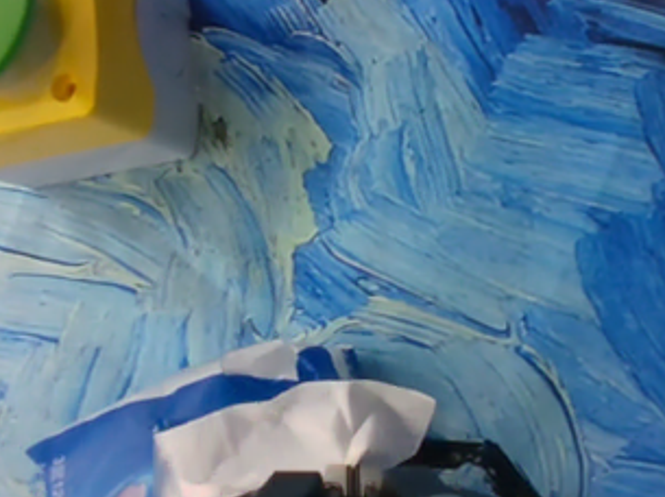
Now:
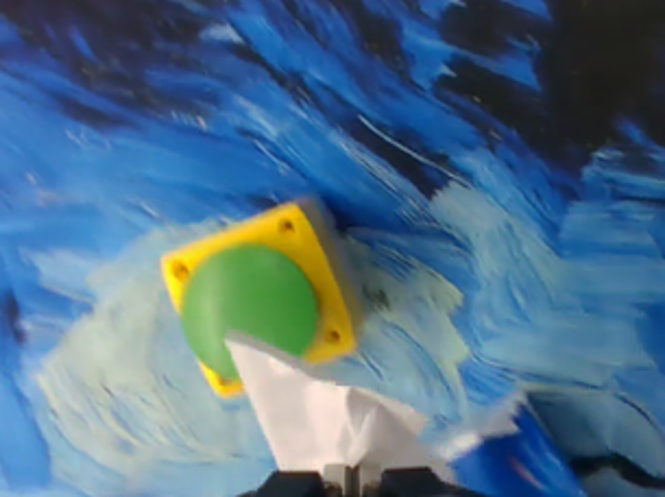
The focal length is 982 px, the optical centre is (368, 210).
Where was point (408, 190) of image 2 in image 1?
out of view
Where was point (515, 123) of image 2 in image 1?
out of view
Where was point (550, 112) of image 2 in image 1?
out of view
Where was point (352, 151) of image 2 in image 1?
out of view
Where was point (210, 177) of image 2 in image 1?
out of view
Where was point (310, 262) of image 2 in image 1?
out of view
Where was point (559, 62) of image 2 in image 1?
out of view
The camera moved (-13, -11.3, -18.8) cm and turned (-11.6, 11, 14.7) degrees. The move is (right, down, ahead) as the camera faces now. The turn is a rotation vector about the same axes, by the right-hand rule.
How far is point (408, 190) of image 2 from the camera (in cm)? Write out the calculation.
Match in image 1: out of view, so can't triangulate
Depth by eye: about 48.5 cm
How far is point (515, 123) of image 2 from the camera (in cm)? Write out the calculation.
Match in image 1: out of view, so can't triangulate
Depth by eye: about 47.7 cm
